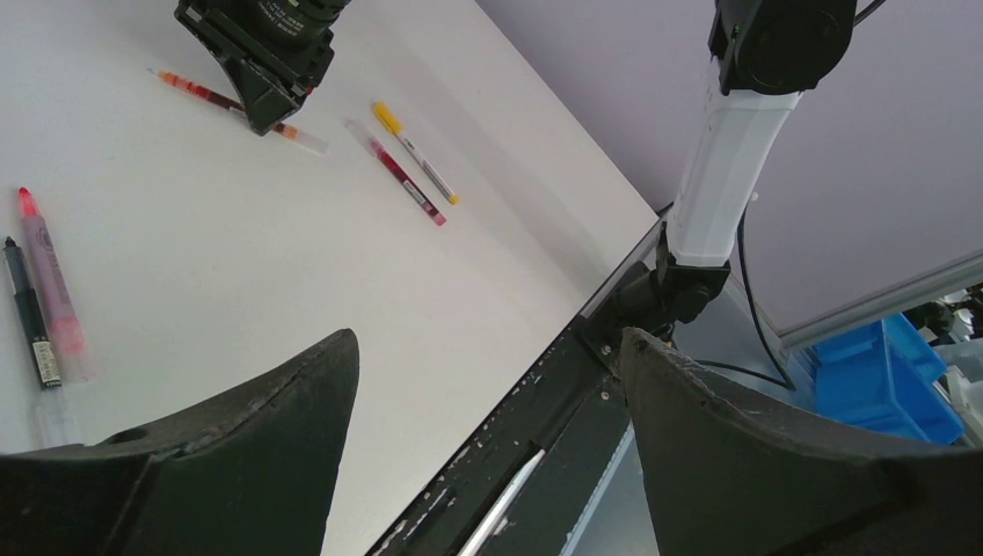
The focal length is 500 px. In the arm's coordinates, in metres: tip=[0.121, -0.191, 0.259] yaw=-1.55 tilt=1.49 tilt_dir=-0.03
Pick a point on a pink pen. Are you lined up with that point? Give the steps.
Pink pen: at (63, 321)
Going straight down, the gripper lands at: (284, 488)
Error right in the picture: about -0.150 m
Error up in the picture: about 0.079 m
Picture right, in the arm's axes = (cos(yaw), sin(yaw)) = (cos(-1.55), sin(-1.55)) = (0.021, -1.000)
Picture up, in the arm's axes = (-sin(yaw), cos(yaw)) = (1.000, 0.021)
Move = error right * picture right + error up * picture up = -0.150 * (0.021, -1.000) + 0.079 * (1.000, 0.021) = (0.076, 0.152) m
Goal = tip + move = (0.121, -0.191) + (0.076, 0.152) = (0.197, -0.039) m
Length of the move = sqrt(0.076^2 + 0.152^2) = 0.170 m
Lined up (within 0.02 m)? 0.170 >= 0.02, so no
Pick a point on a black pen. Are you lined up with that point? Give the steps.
Black pen: at (26, 298)
Going straight down, the gripper lands at: (284, 488)
Error right in the picture: about -0.171 m
Error up in the picture: about 0.089 m
Picture right, in the arm's axes = (cos(yaw), sin(yaw)) = (cos(-1.55), sin(-1.55)) = (0.021, -1.000)
Picture up, in the arm's axes = (-sin(yaw), cos(yaw)) = (1.000, 0.021)
Move = error right * picture right + error up * picture up = -0.171 * (0.021, -1.000) + 0.089 * (1.000, 0.021) = (0.085, 0.173) m
Goal = tip + move = (0.121, -0.191) + (0.085, 0.173) = (0.206, -0.018) m
Length of the move = sqrt(0.085^2 + 0.173^2) = 0.193 m
Lined up (within 0.02 m)? 0.193 >= 0.02, so no
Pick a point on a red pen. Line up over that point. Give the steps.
Red pen: at (352, 124)
Going straight down, the gripper lands at: (284, 488)
Error right in the picture: about -0.010 m, ignoring height (the point only appears right of the landing spot because of the viewpoint)
Error up in the picture: about 0.361 m
Picture right, in the arm's axes = (cos(yaw), sin(yaw)) = (cos(-1.55), sin(-1.55)) = (0.021, -1.000)
Picture up, in the arm's axes = (-sin(yaw), cos(yaw)) = (1.000, 0.021)
Move = error right * picture right + error up * picture up = -0.010 * (0.021, -1.000) + 0.361 * (1.000, 0.021) = (0.361, 0.018) m
Goal = tip + move = (0.121, -0.191) + (0.361, 0.018) = (0.482, -0.173) m
Length of the move = sqrt(0.361^2 + 0.018^2) = 0.361 m
Lined up before moving (within 0.02 m)? 0.361 >= 0.02, so no
